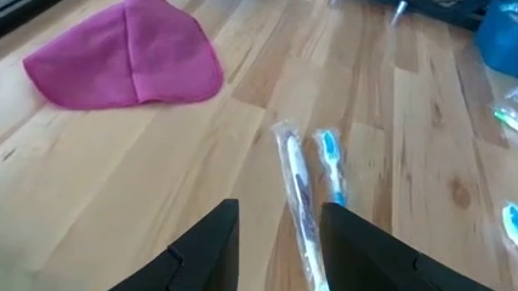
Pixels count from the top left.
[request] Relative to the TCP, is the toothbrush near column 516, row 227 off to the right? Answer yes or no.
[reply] Yes
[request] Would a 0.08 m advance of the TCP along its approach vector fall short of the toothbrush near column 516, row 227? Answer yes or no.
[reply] Yes
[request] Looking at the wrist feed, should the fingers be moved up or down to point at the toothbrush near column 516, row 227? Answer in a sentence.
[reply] Per the wrist feed, pointing the jaws at the toothbrush near column 516, row 227 needs a move down.
